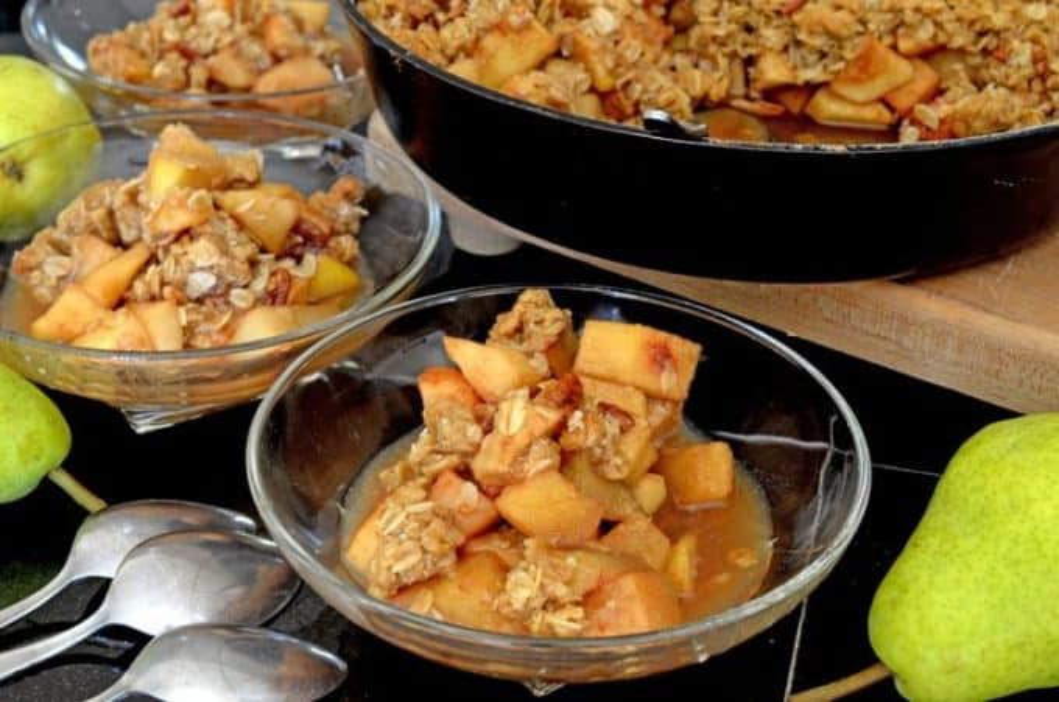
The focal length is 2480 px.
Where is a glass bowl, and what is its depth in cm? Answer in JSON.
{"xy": [718, 402], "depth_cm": 62.7}
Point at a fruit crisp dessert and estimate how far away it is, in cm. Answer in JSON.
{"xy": [558, 487], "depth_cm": 57.0}
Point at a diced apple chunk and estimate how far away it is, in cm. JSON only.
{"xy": [637, 357], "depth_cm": 60.2}
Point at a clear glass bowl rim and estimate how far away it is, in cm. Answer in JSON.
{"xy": [564, 643], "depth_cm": 52.6}
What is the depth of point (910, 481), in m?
0.654
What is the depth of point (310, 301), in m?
0.681
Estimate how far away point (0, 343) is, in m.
0.638
